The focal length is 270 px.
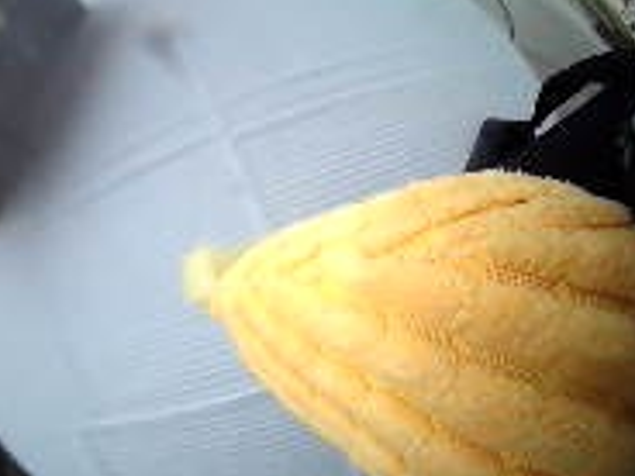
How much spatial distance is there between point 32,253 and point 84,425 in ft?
0.500

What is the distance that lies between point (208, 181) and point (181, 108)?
2.66 inches

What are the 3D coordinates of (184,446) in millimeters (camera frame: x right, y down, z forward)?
(-76, 152, 145)

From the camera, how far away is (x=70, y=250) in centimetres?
14.0

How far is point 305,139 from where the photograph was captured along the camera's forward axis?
0.600 ft

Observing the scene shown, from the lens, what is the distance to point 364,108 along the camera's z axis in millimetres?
195

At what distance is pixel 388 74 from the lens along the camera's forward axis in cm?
20.4

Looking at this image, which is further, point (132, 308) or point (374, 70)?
point (374, 70)

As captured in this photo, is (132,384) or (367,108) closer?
(132,384)

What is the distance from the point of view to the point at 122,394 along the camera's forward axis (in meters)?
0.139

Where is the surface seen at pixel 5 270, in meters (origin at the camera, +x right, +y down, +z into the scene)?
(-0.257, 0.039, 0.121)

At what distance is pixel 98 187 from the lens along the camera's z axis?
15.0 cm

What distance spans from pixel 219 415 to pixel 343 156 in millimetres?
192

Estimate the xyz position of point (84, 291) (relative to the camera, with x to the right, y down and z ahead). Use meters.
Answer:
(-0.160, 0.044, 0.140)

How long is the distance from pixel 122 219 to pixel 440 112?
0.843ft

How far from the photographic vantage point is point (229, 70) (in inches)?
7.17

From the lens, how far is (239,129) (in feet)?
0.577

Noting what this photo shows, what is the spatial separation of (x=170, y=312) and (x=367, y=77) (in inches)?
8.97

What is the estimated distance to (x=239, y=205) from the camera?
0.554 feet

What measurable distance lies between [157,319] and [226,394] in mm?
68
